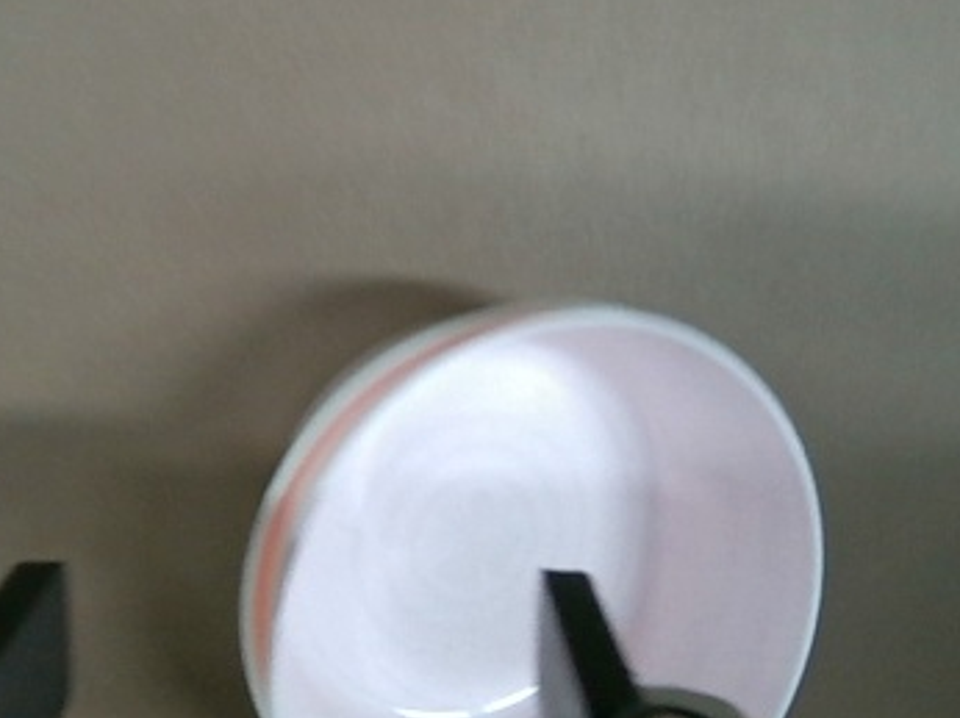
I want to know the distance between the gripper fingertips and the white bowl located at [517, 442].
[a] 32 in
[b] 3 in
[c] 7 in
[d] 15 in

b

